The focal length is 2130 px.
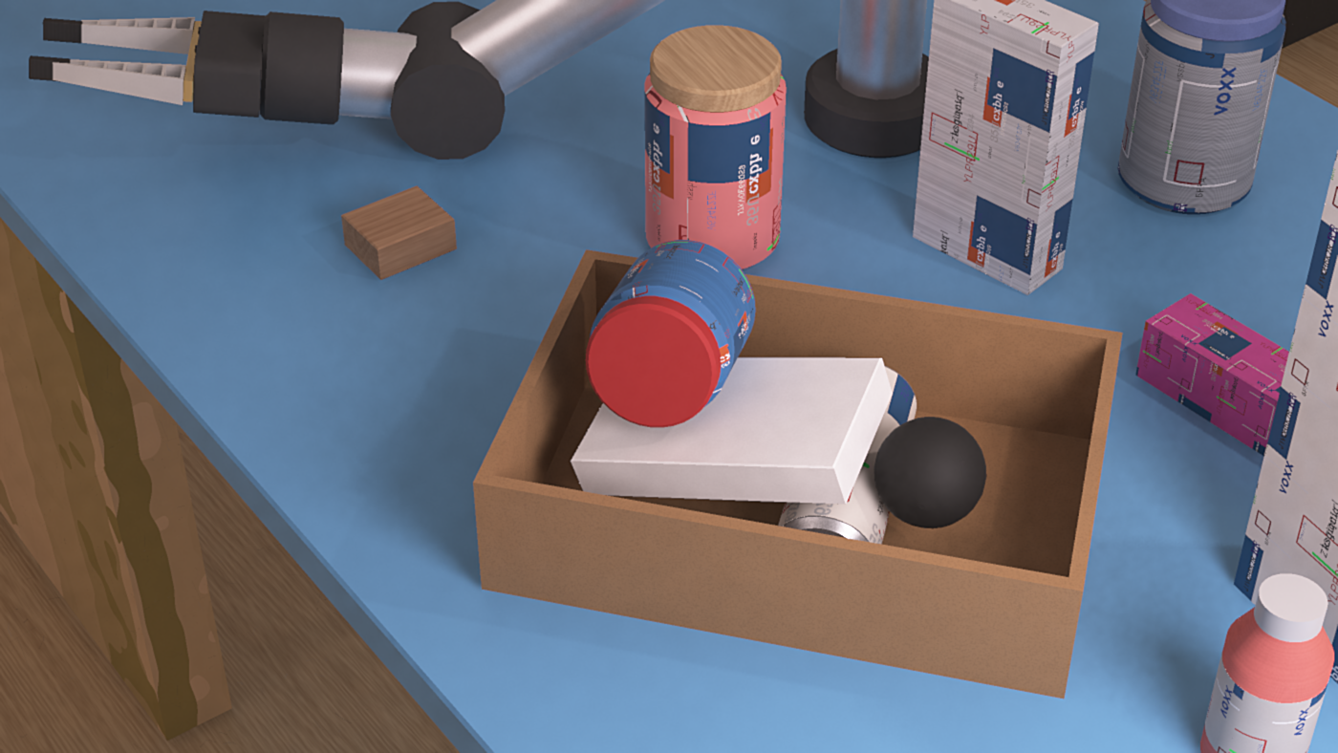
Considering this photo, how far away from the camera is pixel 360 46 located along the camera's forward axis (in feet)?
4.506

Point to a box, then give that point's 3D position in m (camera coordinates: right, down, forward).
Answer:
[749,437], at (0.041, 0.031, 1.075)

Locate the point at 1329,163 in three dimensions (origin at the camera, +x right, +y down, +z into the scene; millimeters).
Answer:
(434, -140, 1402)

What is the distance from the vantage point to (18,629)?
2.299 metres

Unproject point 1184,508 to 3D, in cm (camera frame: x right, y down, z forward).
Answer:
(27.8, 7.1, 114.9)

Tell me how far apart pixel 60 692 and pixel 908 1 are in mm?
1308

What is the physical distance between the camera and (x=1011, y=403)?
118.6cm

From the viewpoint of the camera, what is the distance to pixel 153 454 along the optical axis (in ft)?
6.432

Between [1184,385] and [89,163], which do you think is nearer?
[1184,385]

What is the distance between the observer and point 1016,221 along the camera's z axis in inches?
49.97

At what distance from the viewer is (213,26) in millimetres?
1385

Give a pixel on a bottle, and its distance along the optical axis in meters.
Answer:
(1271, 672), 0.953 meters

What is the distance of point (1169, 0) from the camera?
4.214 ft

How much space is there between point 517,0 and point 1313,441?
59.9cm

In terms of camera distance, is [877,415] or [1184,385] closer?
[877,415]

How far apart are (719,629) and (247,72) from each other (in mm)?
502

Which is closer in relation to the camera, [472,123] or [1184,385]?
[1184,385]

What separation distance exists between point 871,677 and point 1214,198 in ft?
1.506

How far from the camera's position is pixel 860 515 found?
3.515ft
